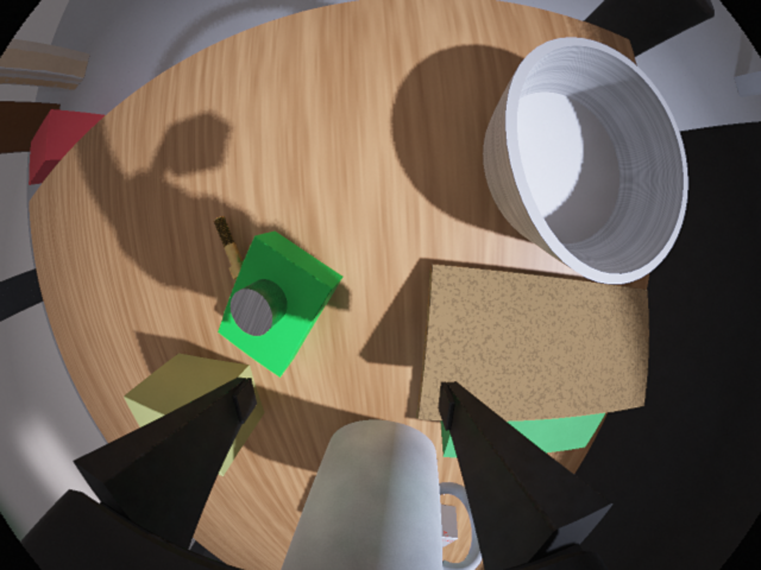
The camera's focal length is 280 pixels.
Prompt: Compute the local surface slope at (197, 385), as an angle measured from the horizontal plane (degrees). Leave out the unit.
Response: 90

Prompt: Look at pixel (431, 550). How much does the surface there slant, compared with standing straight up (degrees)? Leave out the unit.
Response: 0

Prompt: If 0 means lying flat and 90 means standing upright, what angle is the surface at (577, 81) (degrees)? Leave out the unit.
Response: 83

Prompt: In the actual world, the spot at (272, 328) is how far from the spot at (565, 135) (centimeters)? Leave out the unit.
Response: 19

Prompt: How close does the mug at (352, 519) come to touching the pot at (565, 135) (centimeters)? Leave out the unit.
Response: 14

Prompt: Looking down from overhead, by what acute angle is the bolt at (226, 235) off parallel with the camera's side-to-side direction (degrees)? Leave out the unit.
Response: 67

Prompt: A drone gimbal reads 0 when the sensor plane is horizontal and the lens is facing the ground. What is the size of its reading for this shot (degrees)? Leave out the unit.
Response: 18

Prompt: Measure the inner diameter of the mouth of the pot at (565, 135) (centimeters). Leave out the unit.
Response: 9

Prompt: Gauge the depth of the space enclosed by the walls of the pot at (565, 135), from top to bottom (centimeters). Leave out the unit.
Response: 5

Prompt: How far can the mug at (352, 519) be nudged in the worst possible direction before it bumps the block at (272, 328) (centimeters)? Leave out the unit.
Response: 6

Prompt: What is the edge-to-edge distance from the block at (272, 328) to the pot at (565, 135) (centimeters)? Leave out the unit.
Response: 9

